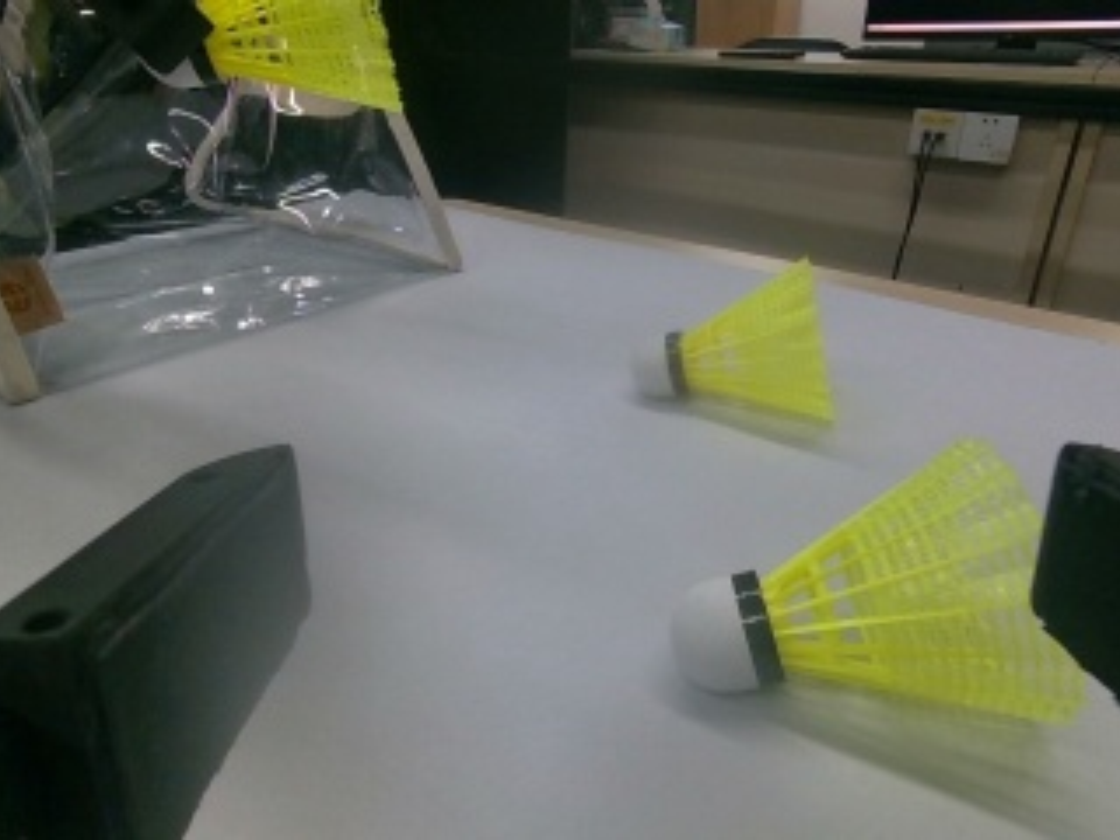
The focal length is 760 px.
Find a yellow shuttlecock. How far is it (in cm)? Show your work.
Pixel: (743, 358)
Endpoints: (633, 371), (820, 340)
Span in the image = sqrt((820 - 633)**2 + (371 - 340)**2) = 190 px
Physical span ~ 7.8 cm
Distance = focal length * physical span / span in the image = 760 * 7.8 / 190 = 31.2 cm
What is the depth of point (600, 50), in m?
1.607
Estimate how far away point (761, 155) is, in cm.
148.3
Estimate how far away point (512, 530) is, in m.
0.242
